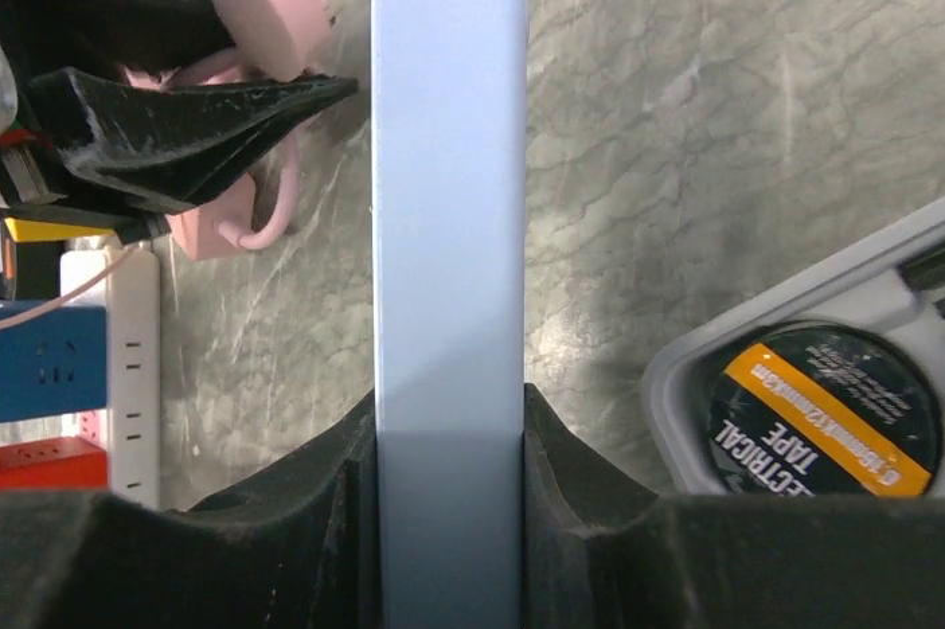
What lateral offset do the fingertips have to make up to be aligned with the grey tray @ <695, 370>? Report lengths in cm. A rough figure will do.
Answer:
Right by 6 centimetres.
